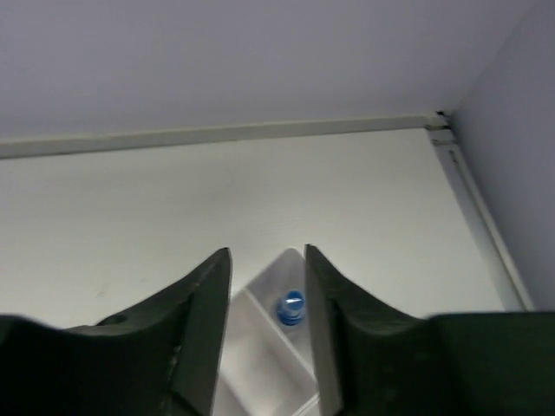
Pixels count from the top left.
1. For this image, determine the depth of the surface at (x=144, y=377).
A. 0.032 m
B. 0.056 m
B.
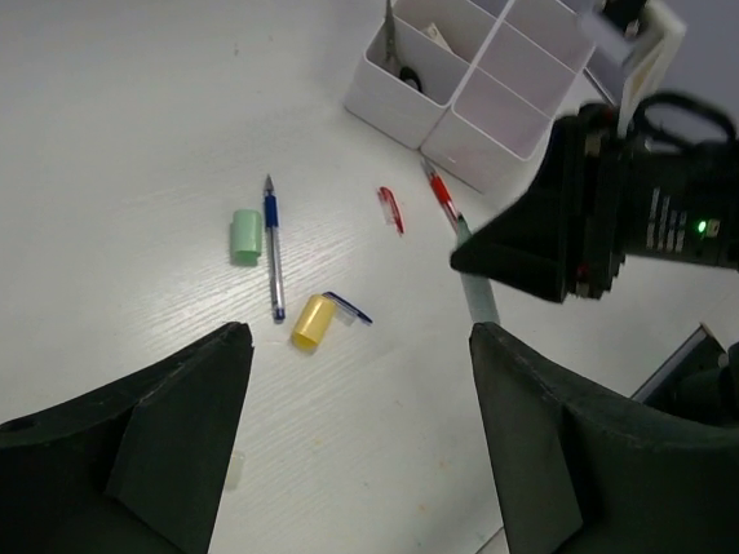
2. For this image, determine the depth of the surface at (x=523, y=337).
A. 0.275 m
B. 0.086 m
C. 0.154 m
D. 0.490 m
D.
